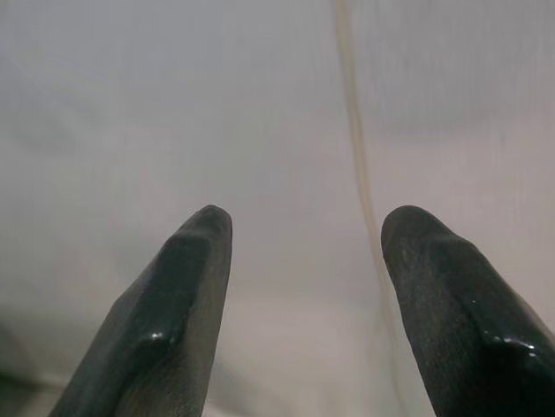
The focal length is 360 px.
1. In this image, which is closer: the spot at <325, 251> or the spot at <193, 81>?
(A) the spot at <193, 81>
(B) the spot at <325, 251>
(A) the spot at <193, 81>
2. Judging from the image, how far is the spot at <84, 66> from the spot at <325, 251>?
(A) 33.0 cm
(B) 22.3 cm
(B) 22.3 cm
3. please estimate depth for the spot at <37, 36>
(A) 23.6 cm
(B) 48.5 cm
(A) 23.6 cm
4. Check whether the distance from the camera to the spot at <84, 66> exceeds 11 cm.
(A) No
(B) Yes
(B) Yes
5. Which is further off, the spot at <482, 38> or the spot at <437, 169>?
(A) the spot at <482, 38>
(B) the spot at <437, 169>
(B) the spot at <437, 169>
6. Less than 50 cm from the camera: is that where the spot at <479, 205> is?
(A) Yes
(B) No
(A) Yes
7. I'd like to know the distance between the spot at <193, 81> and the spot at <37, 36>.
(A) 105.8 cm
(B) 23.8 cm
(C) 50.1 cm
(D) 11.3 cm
(D) 11.3 cm
